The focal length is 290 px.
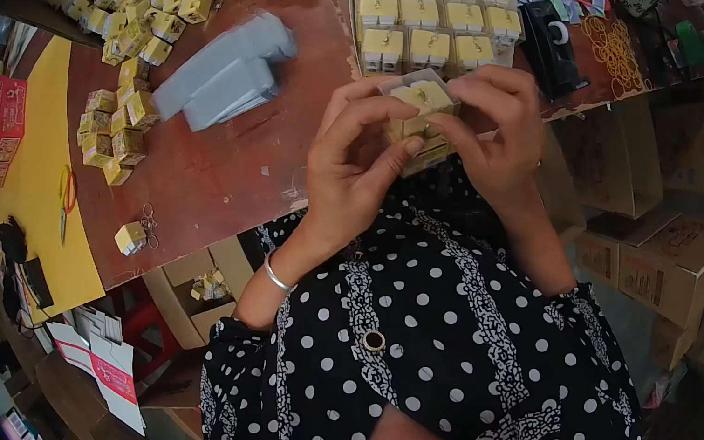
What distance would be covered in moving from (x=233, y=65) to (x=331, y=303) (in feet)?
0.997

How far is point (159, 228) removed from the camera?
41.1 centimetres

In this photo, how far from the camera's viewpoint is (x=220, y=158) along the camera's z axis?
0.386 metres

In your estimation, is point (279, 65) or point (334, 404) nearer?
point (334, 404)

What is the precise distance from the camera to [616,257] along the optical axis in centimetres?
75.4

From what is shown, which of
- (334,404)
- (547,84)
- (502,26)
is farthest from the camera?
(547,84)

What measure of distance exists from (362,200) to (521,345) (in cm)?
16.9

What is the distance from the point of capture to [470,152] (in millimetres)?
204

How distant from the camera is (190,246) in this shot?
16.15 inches

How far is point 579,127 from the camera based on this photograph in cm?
78.5

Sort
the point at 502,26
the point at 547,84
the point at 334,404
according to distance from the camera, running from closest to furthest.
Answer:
the point at 334,404
the point at 502,26
the point at 547,84

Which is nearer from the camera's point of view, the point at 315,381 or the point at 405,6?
the point at 315,381

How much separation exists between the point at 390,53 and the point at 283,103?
0.168 meters

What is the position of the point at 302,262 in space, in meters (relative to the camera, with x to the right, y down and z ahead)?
(-0.049, 0.041, 0.276)

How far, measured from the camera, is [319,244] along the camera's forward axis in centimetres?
25.7

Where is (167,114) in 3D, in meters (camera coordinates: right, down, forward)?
(-0.270, -0.145, 0.332)

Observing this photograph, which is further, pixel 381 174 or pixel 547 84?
pixel 547 84

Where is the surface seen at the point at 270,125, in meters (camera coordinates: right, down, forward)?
(-0.116, -0.130, 0.376)

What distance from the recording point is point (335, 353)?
0.688 feet

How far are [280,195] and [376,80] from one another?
0.743 feet

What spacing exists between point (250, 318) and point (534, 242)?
1.094 feet

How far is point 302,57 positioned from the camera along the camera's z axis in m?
0.356

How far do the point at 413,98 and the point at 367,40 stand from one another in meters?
0.122
